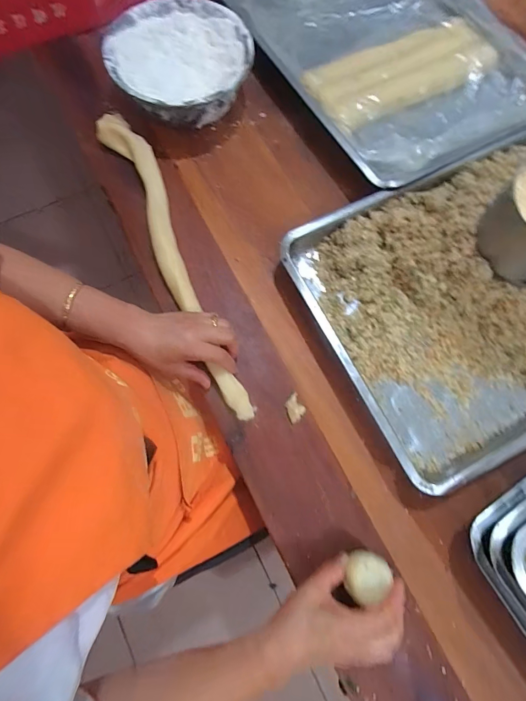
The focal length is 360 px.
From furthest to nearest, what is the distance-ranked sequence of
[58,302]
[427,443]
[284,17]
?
[284,17], [427,443], [58,302]

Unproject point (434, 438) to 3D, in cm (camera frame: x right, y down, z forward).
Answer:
(22.8, 11.7, 48.1)

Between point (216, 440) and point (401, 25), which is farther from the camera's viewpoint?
point (401, 25)

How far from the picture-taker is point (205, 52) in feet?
2.03

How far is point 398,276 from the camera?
1.750ft

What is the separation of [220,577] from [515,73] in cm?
131.1

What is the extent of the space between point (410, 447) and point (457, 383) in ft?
0.38

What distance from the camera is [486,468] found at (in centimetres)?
43.7

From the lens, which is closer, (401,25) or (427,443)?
(427,443)

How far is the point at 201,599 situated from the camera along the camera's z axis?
989mm

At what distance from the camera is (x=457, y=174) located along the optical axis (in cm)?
55.8

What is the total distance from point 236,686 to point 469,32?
3.338ft

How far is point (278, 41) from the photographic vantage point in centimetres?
67.3

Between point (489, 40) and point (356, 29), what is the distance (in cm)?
24.0

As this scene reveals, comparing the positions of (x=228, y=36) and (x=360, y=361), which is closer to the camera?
(x=360, y=361)

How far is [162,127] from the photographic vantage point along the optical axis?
2.002 feet

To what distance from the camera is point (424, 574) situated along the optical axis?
44.5 cm

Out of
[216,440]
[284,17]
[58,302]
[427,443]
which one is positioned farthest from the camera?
[284,17]

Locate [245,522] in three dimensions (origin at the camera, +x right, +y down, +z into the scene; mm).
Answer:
(-25, 247, 519)

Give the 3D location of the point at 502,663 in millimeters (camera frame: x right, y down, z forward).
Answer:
(282, 368, 424)

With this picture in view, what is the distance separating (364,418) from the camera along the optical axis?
0.49m

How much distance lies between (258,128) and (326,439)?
0.54m
